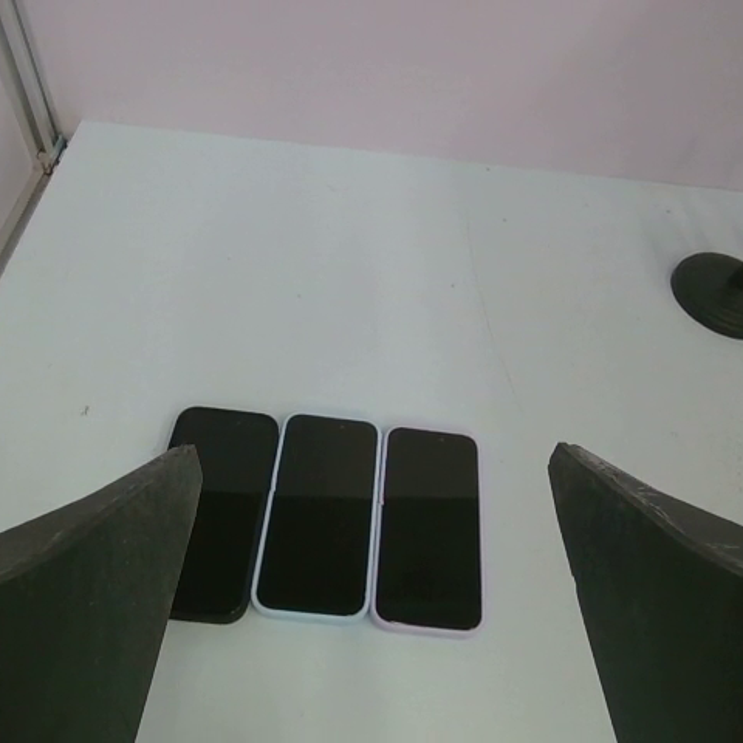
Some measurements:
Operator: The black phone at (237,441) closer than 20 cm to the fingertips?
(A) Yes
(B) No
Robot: (B) No
